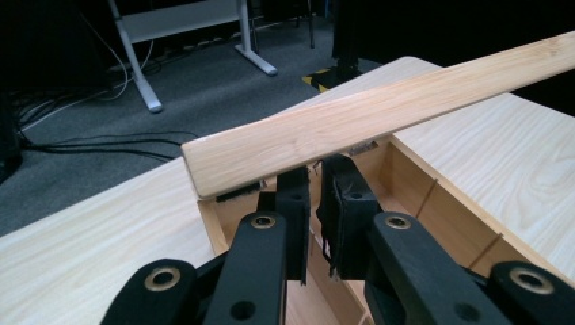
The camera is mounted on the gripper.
In this image, which is closer: the spot at pixel x=208, y=83 or the box wall at x=435, y=197?
=> the box wall at x=435, y=197
What's the additional depth of the spot at pixel x=275, y=29 compared with the spot at pixel x=307, y=294? Use centimeters.
=> about 231 centimetres
does the lid at x=380, y=122 exceed 20 centimetres in distance from the camera
=> no
